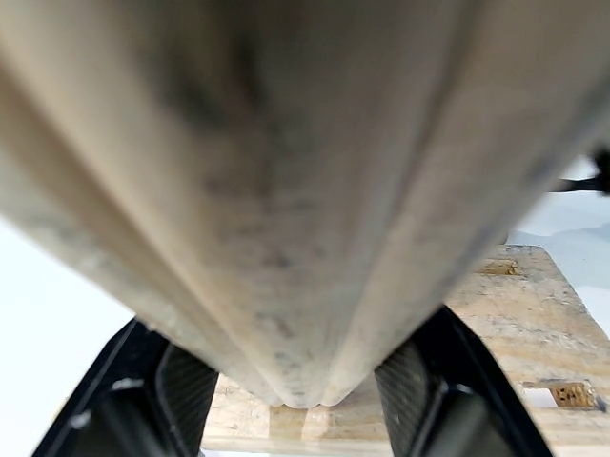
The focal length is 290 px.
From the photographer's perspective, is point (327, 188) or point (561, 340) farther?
point (561, 340)

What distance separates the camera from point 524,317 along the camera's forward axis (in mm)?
130

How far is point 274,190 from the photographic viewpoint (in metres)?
0.038

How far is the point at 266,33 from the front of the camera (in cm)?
3.1

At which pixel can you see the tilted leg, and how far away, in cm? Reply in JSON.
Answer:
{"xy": [287, 190], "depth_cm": 3.8}

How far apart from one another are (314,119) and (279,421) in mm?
105

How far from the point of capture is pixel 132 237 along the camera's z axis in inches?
1.81

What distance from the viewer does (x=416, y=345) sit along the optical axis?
6.1 cm

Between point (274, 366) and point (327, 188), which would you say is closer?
point (327, 188)

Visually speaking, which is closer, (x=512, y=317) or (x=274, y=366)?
(x=274, y=366)

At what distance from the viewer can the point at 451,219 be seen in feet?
0.146

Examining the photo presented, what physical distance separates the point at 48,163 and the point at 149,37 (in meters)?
0.022

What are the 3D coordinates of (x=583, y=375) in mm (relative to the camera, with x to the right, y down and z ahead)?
(109, 51, 111)

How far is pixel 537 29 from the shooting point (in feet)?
0.106

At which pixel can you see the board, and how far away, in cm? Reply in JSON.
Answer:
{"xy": [535, 314], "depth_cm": 13.2}

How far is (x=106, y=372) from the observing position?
0.057 m

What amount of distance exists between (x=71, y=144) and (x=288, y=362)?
0.187ft

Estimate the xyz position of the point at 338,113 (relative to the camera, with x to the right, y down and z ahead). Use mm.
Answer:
(4, -15, 34)

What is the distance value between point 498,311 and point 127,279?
147 millimetres
